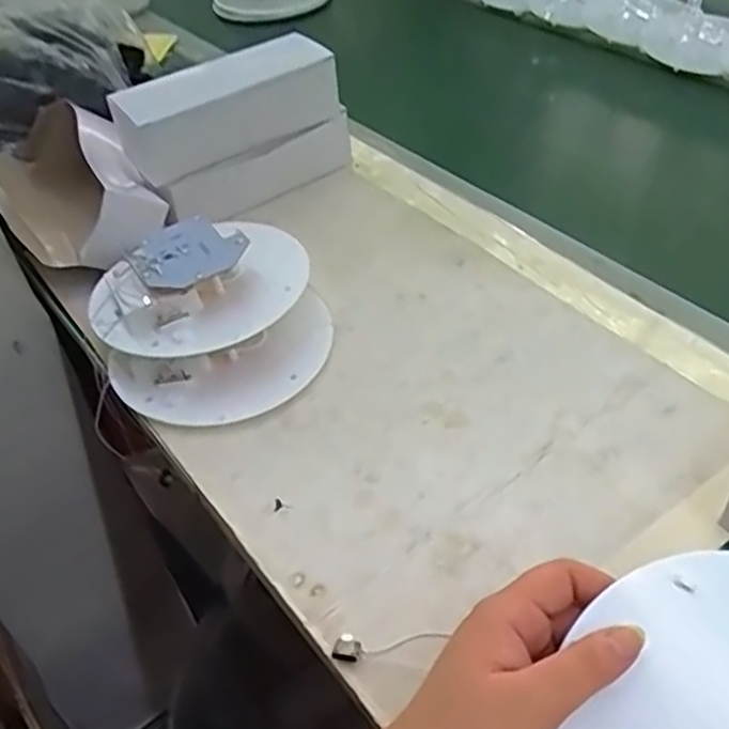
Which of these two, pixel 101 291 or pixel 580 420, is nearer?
pixel 580 420

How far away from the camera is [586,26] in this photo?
81.8cm

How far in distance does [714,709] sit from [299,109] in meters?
0.49

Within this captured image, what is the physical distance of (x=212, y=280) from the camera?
0.49m

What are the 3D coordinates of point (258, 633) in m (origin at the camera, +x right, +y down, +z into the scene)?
(-0.109, 0.276, 0.782)

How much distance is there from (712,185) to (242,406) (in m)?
0.42

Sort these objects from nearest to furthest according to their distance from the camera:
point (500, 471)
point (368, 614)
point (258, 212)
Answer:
point (368, 614) < point (500, 471) < point (258, 212)

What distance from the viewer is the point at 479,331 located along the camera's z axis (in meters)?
0.53

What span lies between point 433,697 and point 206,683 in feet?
1.81

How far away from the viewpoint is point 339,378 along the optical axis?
49.8 cm

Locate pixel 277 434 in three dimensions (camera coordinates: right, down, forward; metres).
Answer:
(-0.054, 0.043, 0.472)

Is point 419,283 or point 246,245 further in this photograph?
point 419,283

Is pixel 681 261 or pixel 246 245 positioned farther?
pixel 681 261

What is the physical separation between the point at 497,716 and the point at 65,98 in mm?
567

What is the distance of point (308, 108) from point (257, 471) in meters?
0.30

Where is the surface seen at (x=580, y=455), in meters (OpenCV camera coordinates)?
(0.125, 0.053, 0.439)

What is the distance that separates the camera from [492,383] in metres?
0.49

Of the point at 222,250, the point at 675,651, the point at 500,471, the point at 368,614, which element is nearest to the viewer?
the point at 675,651

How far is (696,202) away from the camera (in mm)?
600

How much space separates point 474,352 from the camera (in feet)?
1.68

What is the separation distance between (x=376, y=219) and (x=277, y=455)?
23.7cm

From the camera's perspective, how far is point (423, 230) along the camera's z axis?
59.5 centimetres

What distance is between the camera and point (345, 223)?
0.61m
